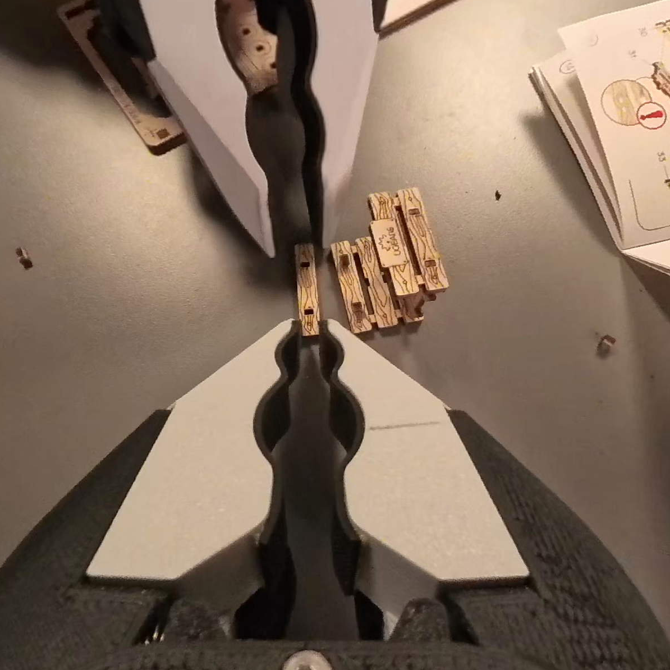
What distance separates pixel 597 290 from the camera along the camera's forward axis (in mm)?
165

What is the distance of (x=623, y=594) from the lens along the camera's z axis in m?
0.062

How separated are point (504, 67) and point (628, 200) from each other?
0.079 m

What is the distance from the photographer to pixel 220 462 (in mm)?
81

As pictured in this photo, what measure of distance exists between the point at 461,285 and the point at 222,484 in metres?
0.116

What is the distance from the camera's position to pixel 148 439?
8.6 centimetres

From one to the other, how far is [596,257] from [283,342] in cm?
12.1

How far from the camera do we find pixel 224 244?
0.167m

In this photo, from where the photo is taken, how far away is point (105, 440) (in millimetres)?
140

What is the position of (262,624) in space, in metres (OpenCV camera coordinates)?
(-0.021, 0.083, 0.123)

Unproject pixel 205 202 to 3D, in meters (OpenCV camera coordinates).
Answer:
(-0.050, -0.049, 0.173)

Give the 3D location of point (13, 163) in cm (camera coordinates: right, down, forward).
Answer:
(-12.8, -6.7, 17.6)

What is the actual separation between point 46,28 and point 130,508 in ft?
0.747

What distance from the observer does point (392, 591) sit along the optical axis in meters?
0.067

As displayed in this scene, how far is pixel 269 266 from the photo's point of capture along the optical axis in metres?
0.164

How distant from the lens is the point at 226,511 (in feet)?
0.234
